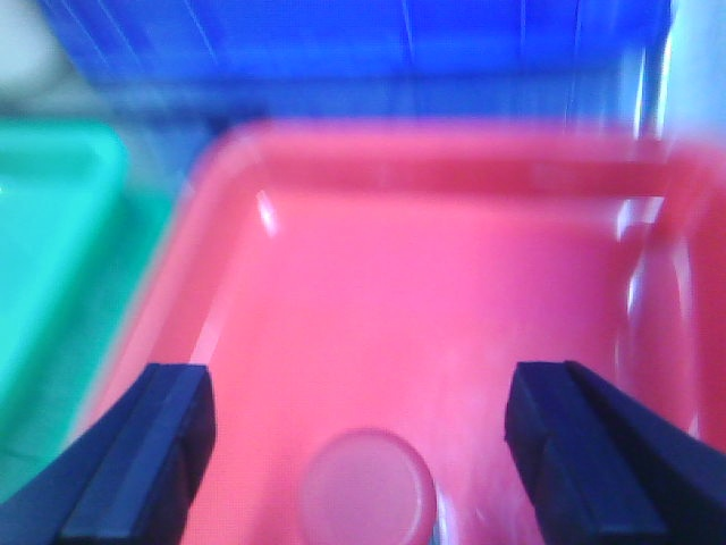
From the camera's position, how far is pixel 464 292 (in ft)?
0.86

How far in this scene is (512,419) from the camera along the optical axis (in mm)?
108

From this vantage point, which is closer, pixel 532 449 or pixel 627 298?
pixel 532 449

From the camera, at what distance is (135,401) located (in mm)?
96

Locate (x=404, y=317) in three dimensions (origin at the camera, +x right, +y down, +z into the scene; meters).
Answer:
(0.020, 0.029, 0.261)

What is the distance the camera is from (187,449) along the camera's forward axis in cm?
9.3

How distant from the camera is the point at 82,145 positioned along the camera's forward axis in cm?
34.0

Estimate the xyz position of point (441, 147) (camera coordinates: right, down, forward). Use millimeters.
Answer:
(39, -53, 273)

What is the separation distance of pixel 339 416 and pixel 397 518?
9.8cm

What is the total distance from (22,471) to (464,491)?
0.668ft

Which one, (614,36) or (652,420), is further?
(614,36)

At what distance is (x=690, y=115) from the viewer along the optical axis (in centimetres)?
28.4

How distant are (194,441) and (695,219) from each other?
0.23 meters

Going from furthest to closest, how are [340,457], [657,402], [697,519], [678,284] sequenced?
[678,284] → [657,402] → [340,457] → [697,519]

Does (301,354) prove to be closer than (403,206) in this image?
Yes

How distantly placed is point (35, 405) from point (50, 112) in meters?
0.24

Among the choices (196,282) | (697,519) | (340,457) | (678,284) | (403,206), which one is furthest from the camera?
(403,206)

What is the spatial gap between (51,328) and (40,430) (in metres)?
0.05

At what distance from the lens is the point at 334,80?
0.37m

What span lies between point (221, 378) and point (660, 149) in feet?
0.73

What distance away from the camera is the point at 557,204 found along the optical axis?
0.884 feet

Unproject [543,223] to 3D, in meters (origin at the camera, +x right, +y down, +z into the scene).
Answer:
(0.088, -0.016, 0.271)

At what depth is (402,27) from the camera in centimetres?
33.4
